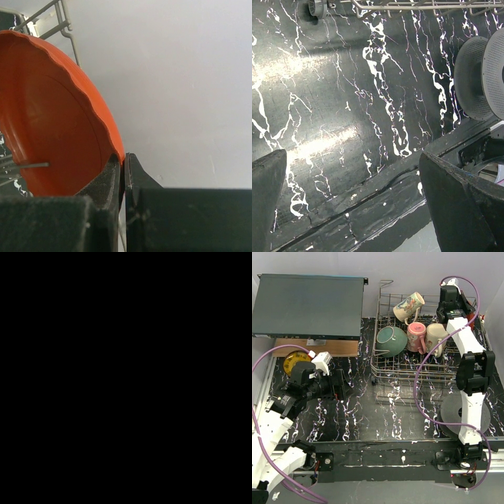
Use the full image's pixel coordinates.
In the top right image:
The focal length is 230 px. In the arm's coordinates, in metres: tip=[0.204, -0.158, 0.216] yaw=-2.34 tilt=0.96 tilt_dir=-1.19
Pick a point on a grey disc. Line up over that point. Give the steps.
Grey disc: pixel (494, 73)
Where the gripper would land: (282, 137)
Gap right in the picture ≈ 0.404 m
Gap up in the picture ≈ 0.120 m
Picture right, in the arm's axes = (cos(yaw), sin(yaw)) = (cos(-2.34), sin(-2.34)) = (-0.696, -0.718)
Picture up, in the arm's axes = (-sin(yaw), cos(yaw)) = (0.718, -0.696)
Move = gap right × picture right + gap up × picture up = 0.404 × (-0.696, -0.718) + 0.120 × (0.718, -0.696) = (-0.195, -0.374) m
Target = tip + move = (0.204, -0.158) + (-0.195, -0.374) = (0.009, -0.532) m
Distance to move = √((-0.195)² + (-0.374)²) = 0.422 m
Lined up before the move (within 0.02 m)? 0.422 ≥ 0.02, so no
